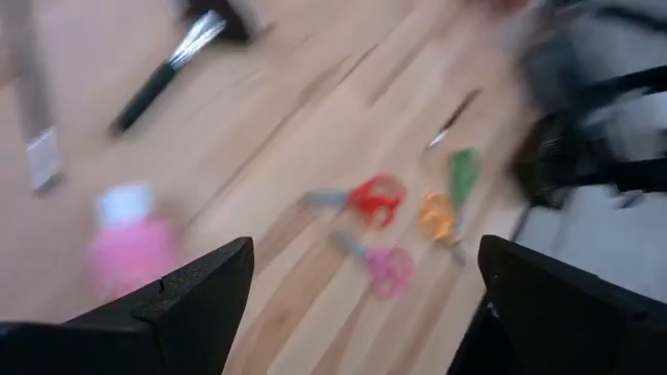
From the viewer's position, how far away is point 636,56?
59.1cm

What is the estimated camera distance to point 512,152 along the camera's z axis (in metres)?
0.54

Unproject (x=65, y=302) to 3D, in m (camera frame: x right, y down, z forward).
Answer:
(-0.183, 0.076, 0.226)

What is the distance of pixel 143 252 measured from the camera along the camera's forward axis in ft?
0.70

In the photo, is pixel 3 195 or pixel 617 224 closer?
pixel 3 195

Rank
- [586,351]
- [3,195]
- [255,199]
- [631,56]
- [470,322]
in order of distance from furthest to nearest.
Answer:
[631,56]
[470,322]
[255,199]
[3,195]
[586,351]

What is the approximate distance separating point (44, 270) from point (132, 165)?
0.287ft

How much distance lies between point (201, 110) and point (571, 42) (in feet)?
1.67

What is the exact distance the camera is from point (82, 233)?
23.2 centimetres

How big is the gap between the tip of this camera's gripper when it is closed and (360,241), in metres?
0.26

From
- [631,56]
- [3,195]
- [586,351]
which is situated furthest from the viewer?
[631,56]

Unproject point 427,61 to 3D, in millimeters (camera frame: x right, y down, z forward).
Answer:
(117, -165, 432)

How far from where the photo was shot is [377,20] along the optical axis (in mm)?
386

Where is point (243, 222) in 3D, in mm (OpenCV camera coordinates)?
(-81, 28, 295)

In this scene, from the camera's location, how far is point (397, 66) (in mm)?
402

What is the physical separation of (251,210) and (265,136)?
68 mm

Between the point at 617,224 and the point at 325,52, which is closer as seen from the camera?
the point at 325,52

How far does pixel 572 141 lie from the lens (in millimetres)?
578

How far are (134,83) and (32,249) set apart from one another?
5.18 inches

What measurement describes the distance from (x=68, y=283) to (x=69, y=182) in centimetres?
6.9

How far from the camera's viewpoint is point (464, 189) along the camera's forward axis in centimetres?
46.5

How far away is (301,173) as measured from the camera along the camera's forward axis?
0.33 metres

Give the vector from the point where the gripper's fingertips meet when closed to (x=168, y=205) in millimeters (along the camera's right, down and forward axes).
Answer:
(-141, -7, 152)

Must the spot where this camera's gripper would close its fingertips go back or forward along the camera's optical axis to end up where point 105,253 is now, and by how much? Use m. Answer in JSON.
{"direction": "forward", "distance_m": 0.095}

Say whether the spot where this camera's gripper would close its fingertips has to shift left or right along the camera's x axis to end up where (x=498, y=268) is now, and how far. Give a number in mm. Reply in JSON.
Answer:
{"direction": "right", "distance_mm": 36}

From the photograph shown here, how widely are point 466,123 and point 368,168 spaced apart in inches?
7.53

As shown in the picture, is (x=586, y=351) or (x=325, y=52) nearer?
(x=586, y=351)
